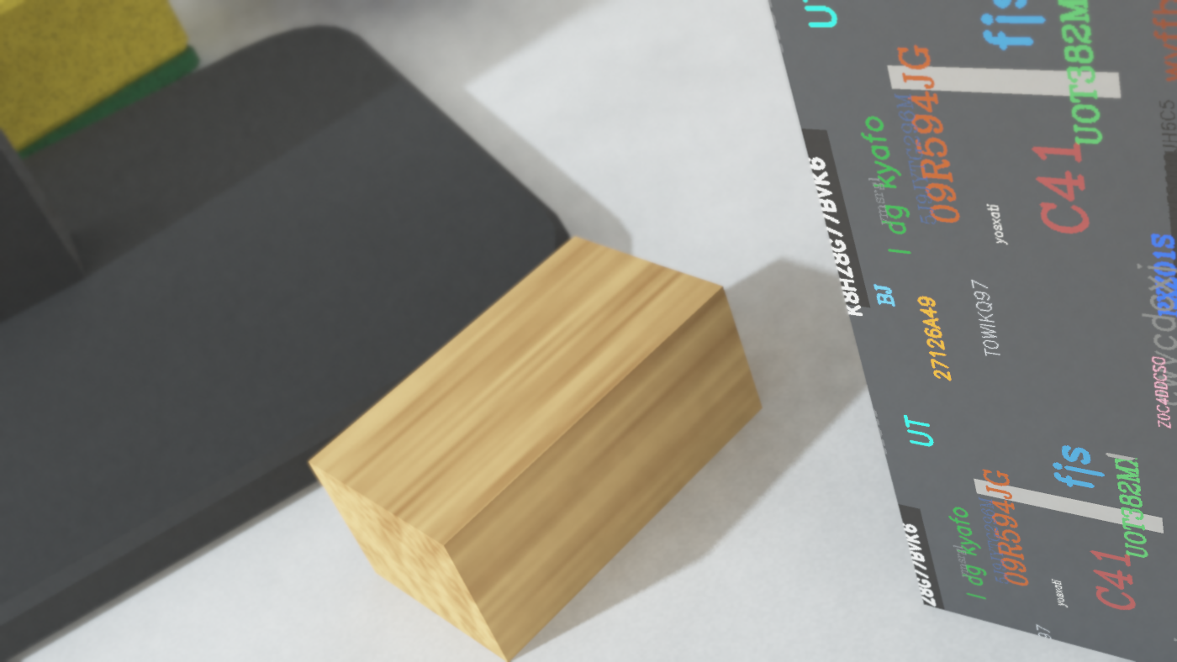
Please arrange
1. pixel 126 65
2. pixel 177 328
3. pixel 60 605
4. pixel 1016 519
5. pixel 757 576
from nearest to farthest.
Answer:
pixel 1016 519 < pixel 757 576 < pixel 60 605 < pixel 177 328 < pixel 126 65

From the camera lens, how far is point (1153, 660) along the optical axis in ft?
0.528

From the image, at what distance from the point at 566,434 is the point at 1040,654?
0.212 feet

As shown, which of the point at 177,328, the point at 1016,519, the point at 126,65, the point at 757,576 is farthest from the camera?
the point at 126,65

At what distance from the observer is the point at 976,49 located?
0.392ft

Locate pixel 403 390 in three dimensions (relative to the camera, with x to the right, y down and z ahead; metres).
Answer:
(-0.027, 0.009, 0.207)

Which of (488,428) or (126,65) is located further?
(126,65)

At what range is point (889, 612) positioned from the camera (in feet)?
0.590

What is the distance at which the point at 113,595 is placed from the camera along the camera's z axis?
0.227 metres

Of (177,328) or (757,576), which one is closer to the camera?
(757,576)

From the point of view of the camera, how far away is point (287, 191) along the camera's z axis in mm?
298

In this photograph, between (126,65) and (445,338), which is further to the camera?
(126,65)

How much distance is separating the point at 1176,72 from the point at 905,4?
0.88 inches

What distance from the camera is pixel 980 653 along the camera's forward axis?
6.74 inches

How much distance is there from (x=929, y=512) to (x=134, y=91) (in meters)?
0.286

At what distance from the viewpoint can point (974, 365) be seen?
0.145m

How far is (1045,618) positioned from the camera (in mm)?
167

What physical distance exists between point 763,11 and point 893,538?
161 mm

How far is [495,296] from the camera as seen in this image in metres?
0.244

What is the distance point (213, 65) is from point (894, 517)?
0.239 metres

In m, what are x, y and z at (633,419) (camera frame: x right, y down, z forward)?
(0.006, 0.012, 0.197)

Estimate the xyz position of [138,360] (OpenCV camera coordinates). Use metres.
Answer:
(-0.084, 0.006, 0.264)

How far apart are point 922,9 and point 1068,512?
0.061 m
